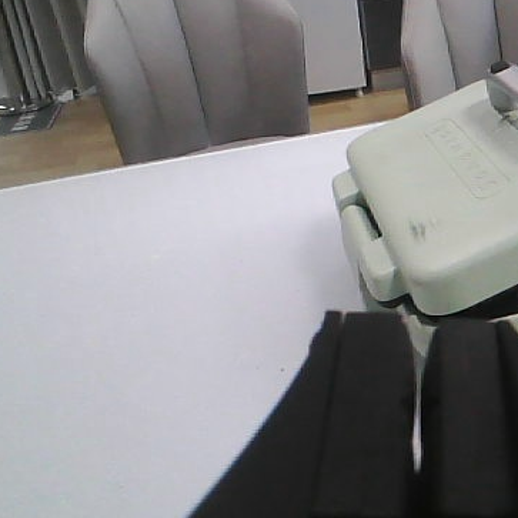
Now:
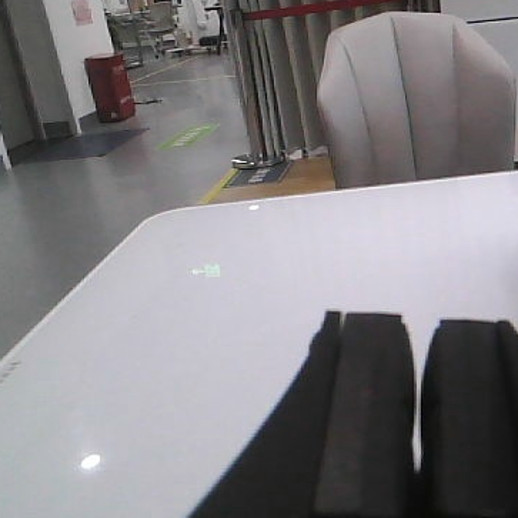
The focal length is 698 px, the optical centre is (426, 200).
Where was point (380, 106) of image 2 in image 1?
[158, 54]
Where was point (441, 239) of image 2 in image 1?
[235, 218]
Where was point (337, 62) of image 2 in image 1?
[104, 8]
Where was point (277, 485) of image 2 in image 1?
on the gripper
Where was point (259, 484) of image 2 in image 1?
on the gripper
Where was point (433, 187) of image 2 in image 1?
[223, 158]
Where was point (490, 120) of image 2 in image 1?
[279, 65]
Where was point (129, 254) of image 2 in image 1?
out of view
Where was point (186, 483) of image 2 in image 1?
out of view
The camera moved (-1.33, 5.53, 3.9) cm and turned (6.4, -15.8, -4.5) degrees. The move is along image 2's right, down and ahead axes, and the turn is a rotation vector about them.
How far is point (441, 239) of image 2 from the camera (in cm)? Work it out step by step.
Same point in image 1: (235, 218)
Lens distortion: small
With the camera's turn undone = (235, 218) rotated by (-6.4, 15.8, 4.5) degrees = (428, 288)
Disparity in y = 288 − 239 = 49 px
Pixels from centre = 288 − 200 = 88 px
Depth = (focal length × move down − pixels from centre × move ahead) ÷ disparity = (698 × 5.53 − 88 × 3.9) ÷ 49 = (3859.94 − 343.2) ÷ 49 = 3516.74 ÷ 49 = 71.8 cm
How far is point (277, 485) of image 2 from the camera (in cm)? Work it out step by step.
Same point in image 1: it moves with the camera, so can't triangulate
Depth by eye ≈ 7.1 cm
